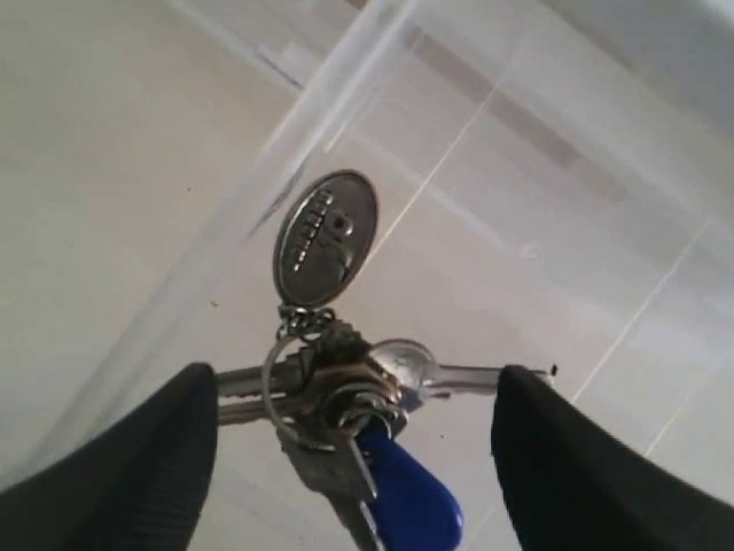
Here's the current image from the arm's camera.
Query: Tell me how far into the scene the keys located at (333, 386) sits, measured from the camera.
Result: Somewhere near 5.5 in.
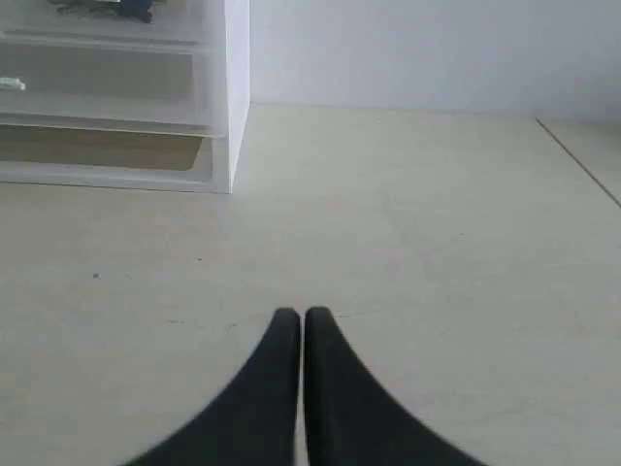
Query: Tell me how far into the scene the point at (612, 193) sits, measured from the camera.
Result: Somewhere near 20.9 in.
